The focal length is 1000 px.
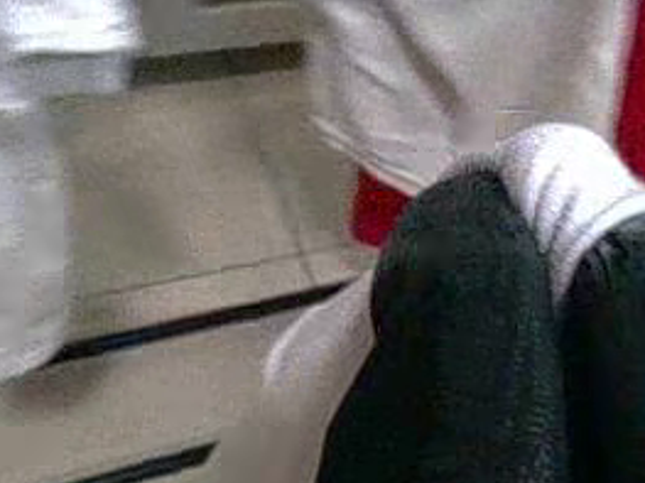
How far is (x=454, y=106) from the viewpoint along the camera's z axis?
0.690 meters

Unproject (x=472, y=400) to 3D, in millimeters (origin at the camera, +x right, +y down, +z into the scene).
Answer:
(9, 10, 63)

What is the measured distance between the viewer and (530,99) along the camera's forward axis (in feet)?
2.117

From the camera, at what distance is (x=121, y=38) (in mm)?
476

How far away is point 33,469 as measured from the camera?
917 mm

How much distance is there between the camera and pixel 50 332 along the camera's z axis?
2.158 feet

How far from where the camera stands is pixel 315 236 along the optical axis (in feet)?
3.635

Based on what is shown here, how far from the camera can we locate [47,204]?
0.586 metres

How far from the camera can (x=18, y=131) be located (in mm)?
537

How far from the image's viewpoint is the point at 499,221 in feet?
0.252

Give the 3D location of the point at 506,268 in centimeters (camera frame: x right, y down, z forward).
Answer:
(1.3, 0.2, 7.1)
